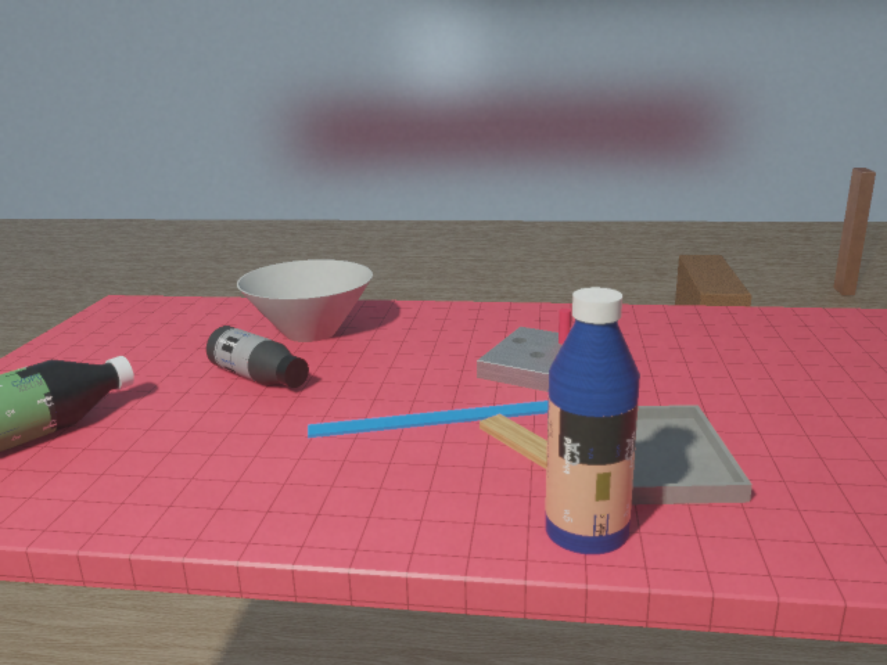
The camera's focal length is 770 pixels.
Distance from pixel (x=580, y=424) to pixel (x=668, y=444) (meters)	0.19
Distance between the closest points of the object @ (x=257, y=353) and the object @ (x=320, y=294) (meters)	0.04
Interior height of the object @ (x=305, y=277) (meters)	0.07
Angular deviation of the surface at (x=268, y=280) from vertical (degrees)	34
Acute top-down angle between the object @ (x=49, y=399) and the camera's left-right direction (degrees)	48
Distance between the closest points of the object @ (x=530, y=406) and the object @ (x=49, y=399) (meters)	0.18
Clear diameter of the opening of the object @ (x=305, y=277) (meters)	0.15
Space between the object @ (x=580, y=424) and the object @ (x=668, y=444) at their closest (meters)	0.01
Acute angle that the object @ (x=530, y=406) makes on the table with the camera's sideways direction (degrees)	10
